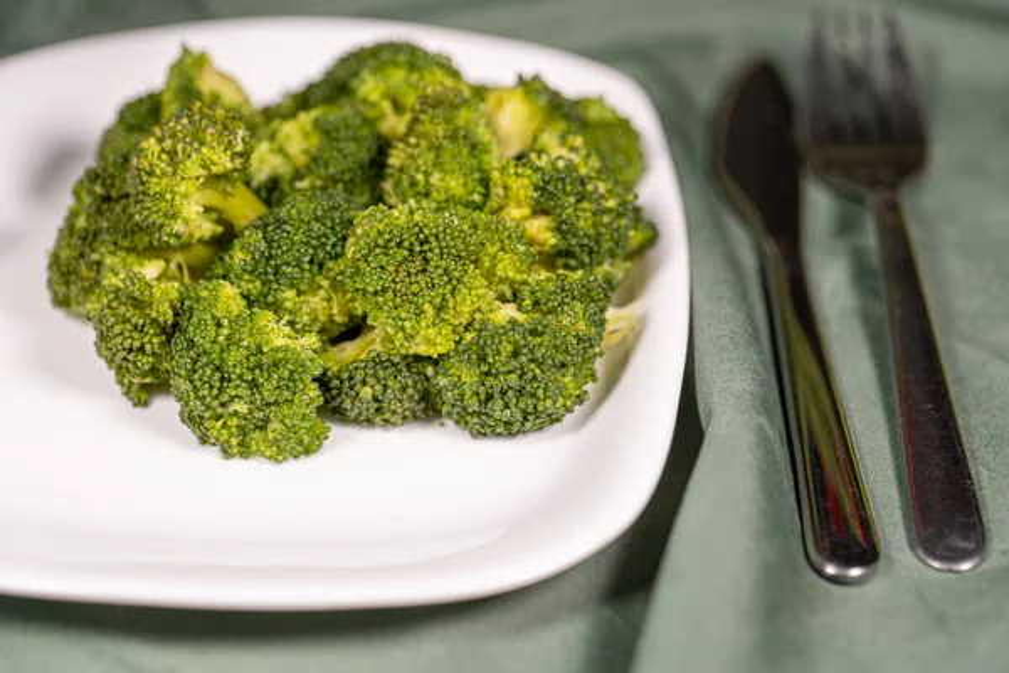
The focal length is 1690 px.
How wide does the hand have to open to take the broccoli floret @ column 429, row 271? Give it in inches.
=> 1.9 inches.
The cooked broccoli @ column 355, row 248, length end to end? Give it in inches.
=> 6.5 inches.
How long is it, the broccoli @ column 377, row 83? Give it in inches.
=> 2.3 inches.
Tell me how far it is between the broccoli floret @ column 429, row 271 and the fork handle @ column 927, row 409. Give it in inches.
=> 5.5 inches.
